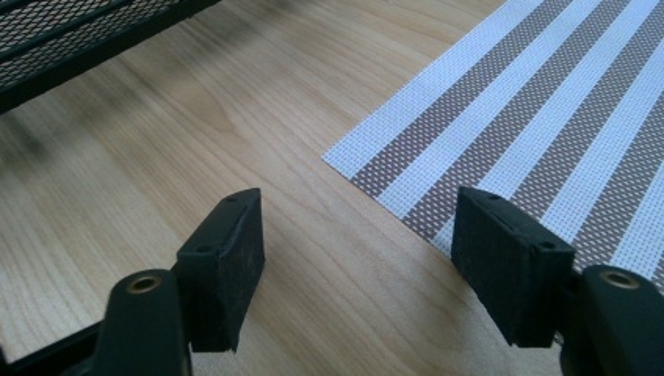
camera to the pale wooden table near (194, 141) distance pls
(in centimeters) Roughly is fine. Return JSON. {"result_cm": 13}
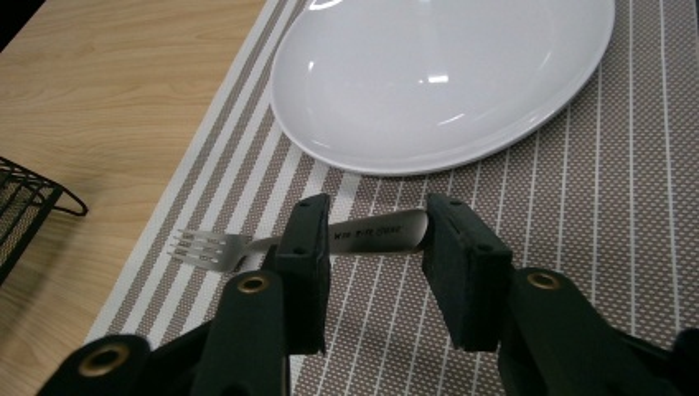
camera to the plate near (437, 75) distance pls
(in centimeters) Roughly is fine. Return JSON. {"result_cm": 22}
